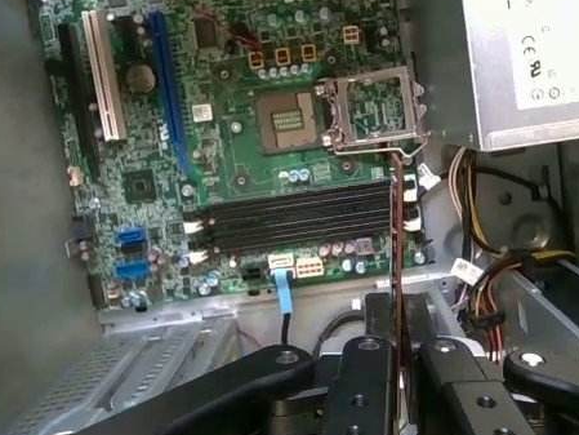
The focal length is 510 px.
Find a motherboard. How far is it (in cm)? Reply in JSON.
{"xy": [234, 103], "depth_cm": 35.4}
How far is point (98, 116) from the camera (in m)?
0.348
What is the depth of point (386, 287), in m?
0.381
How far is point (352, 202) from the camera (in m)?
0.359
